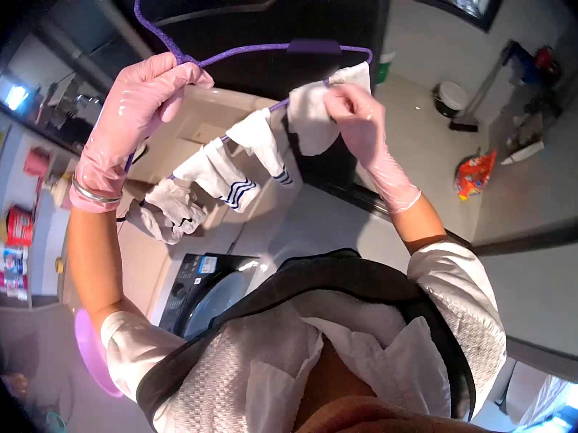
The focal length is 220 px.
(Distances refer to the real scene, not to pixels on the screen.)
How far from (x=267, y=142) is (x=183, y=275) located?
22.68 inches

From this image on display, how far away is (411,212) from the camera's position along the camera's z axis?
0.966 feet

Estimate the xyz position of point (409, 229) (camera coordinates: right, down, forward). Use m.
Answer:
(0.186, 0.020, 0.306)

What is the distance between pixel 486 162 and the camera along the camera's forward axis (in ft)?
3.08

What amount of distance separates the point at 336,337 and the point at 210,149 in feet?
0.82

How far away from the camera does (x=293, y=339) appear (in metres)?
0.21

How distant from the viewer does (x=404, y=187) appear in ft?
0.92

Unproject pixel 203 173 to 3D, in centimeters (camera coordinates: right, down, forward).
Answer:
(-11.7, -5.8, 28.5)

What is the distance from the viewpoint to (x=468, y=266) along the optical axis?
0.21 m

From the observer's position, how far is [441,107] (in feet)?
4.62

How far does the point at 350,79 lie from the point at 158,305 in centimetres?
70.8

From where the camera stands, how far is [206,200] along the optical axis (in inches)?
25.84

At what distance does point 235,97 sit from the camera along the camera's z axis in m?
0.82

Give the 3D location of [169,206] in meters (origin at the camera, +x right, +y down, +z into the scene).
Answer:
(-0.177, -0.015, 0.295)

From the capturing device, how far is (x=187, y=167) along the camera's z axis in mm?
258
